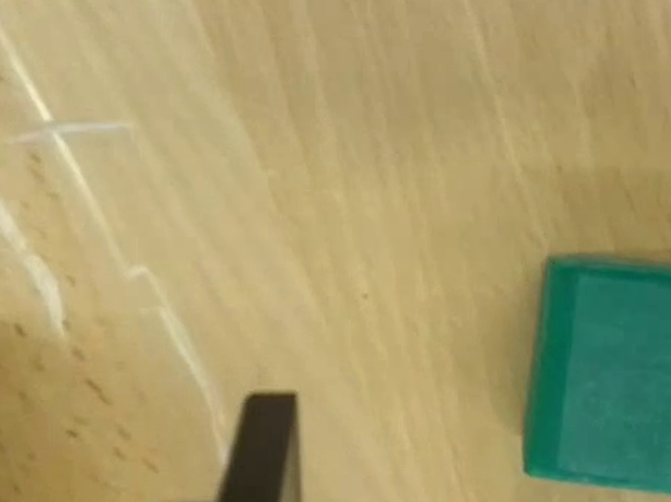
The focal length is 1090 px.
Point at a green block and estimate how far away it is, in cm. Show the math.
Pixel: (643, 326)
Edges: (628, 487), (656, 265)
Size in the image = sqrt((656 - 628)**2 + (487 - 265)**2) = 224 px
Real size ~ 4.1 cm
Depth = focal length * real size / size in the image = 1090 * 4.1 / 224 = 20.0 cm
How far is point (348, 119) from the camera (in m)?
0.22
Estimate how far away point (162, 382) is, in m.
0.23
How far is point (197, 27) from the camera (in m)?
0.22
